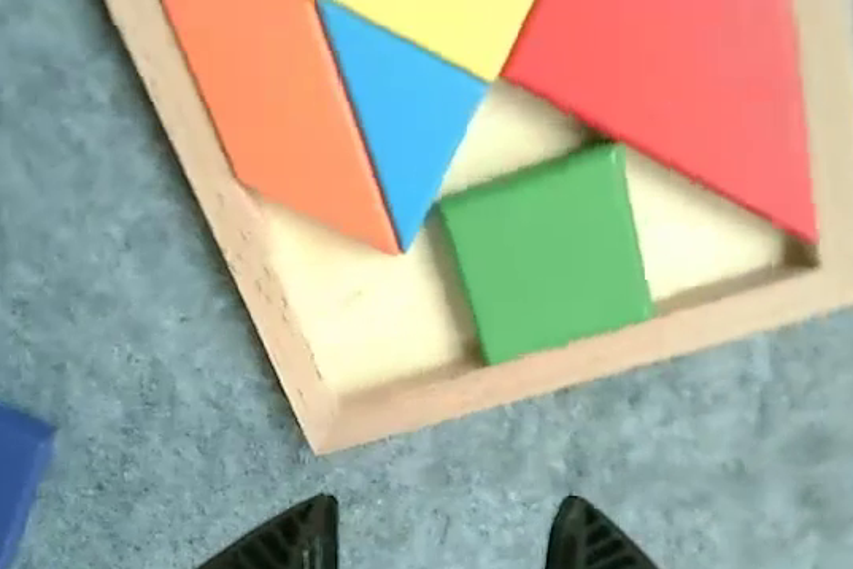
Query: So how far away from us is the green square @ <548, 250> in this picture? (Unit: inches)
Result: Depth: 5.6 inches.
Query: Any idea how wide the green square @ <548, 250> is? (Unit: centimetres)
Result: About 3.4 centimetres across.
